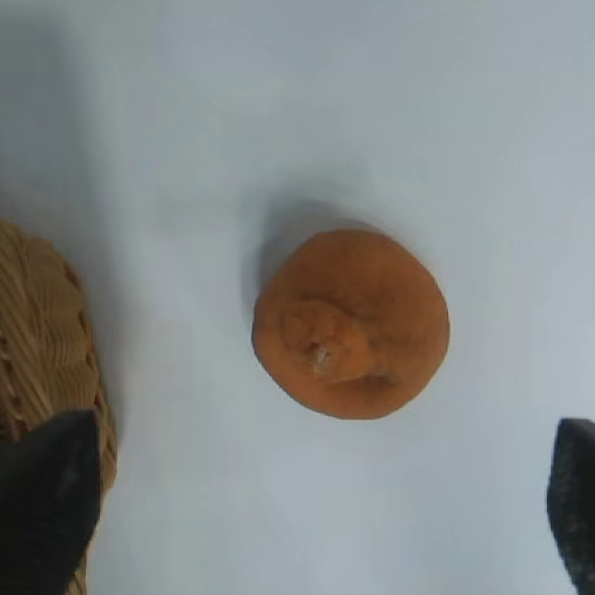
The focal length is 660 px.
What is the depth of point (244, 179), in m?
0.314
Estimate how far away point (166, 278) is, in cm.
32.3
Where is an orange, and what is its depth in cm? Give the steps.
Position in the image: (350, 322)
Edges: (286, 260), (419, 393)
Size in the image = √((419 − 286)² + (393 − 260)²) = 188 px
Physical size ≈ 8.0 cm
Depth = focal length × physical size / size in the image = 660 × 8.0 / 188 = 28.1 cm
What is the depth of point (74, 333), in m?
0.293
